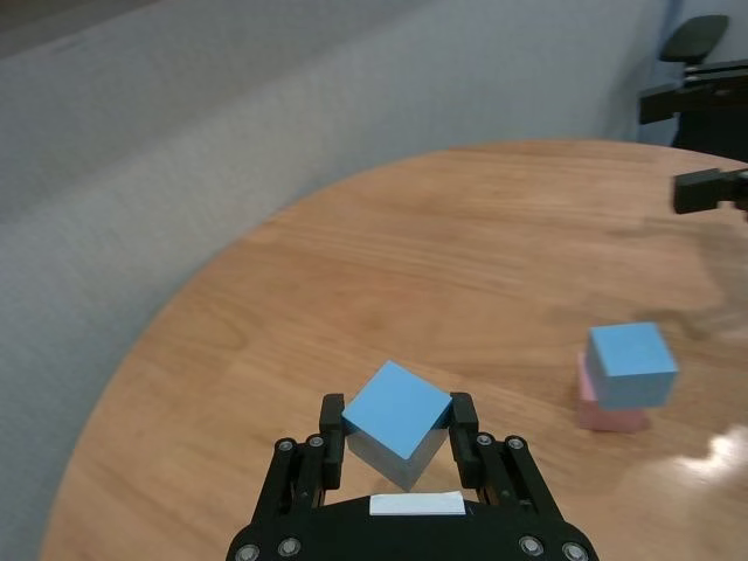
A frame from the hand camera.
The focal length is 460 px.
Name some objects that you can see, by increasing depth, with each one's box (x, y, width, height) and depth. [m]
1. pink cube: [577, 353, 73, 79], 0.242 m
2. black office chair: [639, 15, 109, 146], 0.250 m

